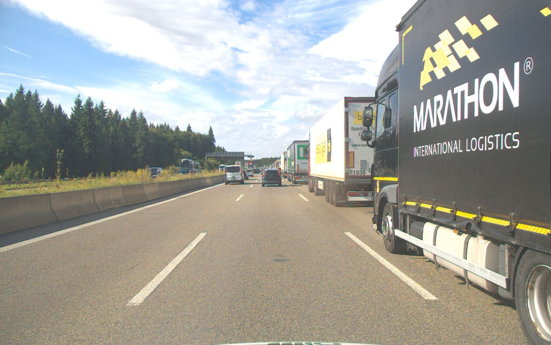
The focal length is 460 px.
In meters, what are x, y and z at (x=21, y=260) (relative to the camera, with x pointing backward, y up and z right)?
(-7.82, -1.46, -4.35)

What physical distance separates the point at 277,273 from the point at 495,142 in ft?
11.9

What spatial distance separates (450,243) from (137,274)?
440 centimetres

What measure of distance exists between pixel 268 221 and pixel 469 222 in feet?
29.1

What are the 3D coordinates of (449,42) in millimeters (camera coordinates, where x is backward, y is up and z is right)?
(-5834, 1520, 2135)

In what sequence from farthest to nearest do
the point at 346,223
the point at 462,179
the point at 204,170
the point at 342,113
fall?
the point at 204,170 → the point at 342,113 → the point at 346,223 → the point at 462,179

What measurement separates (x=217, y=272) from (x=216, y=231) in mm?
4819

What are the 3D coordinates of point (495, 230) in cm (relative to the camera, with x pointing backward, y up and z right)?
(-466, -58, 216)

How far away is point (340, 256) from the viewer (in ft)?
27.6

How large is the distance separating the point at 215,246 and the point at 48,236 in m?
4.24

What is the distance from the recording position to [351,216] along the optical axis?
1551cm

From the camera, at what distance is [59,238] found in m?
10.5

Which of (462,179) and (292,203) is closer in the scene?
(462,179)

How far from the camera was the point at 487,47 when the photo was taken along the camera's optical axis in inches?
193

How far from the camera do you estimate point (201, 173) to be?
157 ft

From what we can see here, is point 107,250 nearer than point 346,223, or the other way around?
point 107,250

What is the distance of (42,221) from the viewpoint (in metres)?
13.0

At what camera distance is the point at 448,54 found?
5.85m

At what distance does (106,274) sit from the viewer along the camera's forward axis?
6.78 m

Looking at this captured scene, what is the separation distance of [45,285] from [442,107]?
5.67 metres

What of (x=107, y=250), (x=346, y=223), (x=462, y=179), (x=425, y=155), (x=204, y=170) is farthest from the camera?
(x=204, y=170)

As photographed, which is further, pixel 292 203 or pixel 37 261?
pixel 292 203

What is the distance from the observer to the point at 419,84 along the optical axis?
6904 mm
